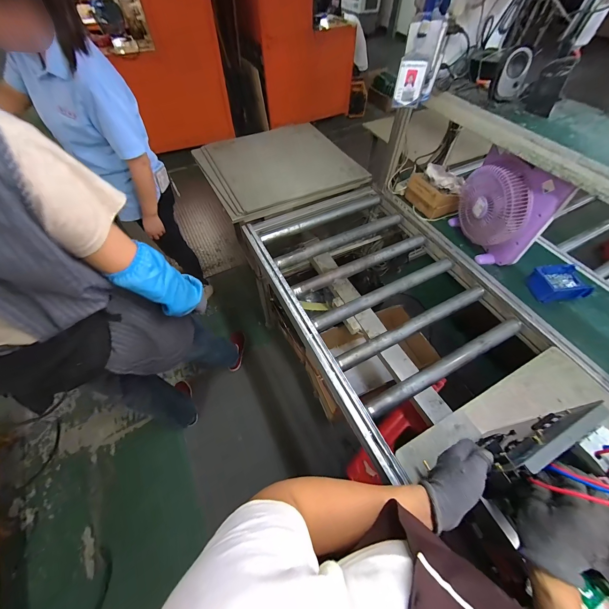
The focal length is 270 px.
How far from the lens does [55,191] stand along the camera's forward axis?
386 mm

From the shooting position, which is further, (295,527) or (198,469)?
(198,469)

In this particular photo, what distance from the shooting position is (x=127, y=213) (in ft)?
3.688

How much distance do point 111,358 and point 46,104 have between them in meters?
0.835

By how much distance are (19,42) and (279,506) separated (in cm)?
128.0

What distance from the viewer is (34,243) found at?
0.389 meters

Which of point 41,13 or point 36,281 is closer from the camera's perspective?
point 36,281

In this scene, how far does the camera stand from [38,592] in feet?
3.325

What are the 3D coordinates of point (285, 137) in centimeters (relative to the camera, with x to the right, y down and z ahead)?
(-9.8, -88.4, 140.5)

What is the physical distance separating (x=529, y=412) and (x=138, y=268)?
0.998 meters

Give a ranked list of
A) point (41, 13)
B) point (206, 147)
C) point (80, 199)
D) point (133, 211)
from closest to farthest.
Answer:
point (80, 199)
point (41, 13)
point (133, 211)
point (206, 147)

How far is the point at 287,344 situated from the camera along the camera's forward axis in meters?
1.576

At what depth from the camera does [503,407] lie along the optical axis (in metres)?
0.693

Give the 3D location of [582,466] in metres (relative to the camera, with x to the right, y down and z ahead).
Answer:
(0.393, 0.229, 0.375)

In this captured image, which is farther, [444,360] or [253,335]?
[253,335]

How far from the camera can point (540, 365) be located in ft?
2.489

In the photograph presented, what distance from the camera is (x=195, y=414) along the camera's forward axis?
52.28 inches

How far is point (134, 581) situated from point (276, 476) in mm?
611

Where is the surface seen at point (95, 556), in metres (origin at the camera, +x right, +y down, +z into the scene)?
(-0.870, 1.050, 1.104)

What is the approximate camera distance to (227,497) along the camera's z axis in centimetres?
112.9

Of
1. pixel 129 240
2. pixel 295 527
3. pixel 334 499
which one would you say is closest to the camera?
pixel 295 527

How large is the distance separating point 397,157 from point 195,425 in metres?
1.538

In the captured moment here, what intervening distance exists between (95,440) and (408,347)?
1.665 meters
